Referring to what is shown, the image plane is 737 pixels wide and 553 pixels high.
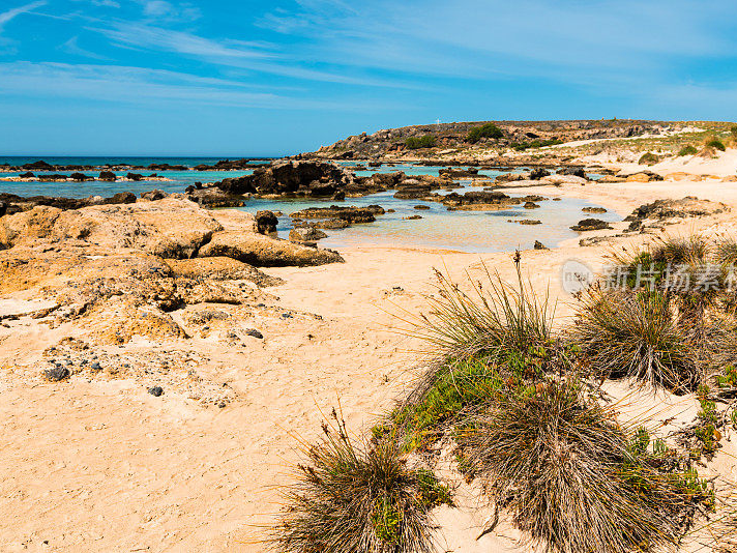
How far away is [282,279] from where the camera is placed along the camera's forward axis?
996 centimetres

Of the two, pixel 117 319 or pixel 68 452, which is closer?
pixel 68 452

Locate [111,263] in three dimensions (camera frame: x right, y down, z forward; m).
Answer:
(-4.24, -0.21, 7.61)

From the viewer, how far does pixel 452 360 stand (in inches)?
143

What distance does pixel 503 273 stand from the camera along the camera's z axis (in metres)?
9.40

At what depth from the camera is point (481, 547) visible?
264cm

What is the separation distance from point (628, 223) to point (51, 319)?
1793 centimetres

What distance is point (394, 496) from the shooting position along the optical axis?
278 cm

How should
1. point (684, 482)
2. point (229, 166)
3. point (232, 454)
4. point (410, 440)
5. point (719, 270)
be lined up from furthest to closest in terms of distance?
point (229, 166) > point (719, 270) > point (232, 454) > point (410, 440) > point (684, 482)

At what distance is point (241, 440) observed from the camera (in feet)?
13.3

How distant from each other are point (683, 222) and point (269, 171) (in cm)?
3151

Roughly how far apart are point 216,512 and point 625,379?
10.5 ft

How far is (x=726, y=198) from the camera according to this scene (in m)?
17.6

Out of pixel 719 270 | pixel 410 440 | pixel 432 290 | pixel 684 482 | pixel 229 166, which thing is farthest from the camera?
pixel 229 166

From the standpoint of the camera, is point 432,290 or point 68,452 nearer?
point 68,452

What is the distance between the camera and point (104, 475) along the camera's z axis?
3.49 metres

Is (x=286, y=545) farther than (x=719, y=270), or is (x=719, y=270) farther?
(x=719, y=270)

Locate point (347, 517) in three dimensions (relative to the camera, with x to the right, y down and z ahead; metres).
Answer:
(-0.12, 1.42, 2.70)

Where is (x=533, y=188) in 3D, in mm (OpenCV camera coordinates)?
(12594, -6664, 34494)

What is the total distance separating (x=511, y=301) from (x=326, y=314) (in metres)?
2.96

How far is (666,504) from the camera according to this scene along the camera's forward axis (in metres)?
2.57

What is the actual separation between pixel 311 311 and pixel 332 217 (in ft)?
49.9

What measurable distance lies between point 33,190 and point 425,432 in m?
44.2
